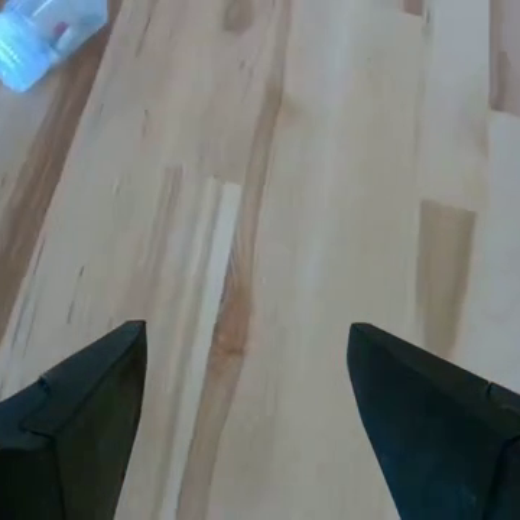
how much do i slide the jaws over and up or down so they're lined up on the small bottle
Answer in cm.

Adjust 9.2 centimeters to the left and 8.4 centimeters up.

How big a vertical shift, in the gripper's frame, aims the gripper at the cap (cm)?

Target offset 7.5 centimeters up.

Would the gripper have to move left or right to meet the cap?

The answer is left.

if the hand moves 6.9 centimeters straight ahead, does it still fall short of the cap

yes

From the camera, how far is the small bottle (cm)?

Estimated at 21.7 centimeters.

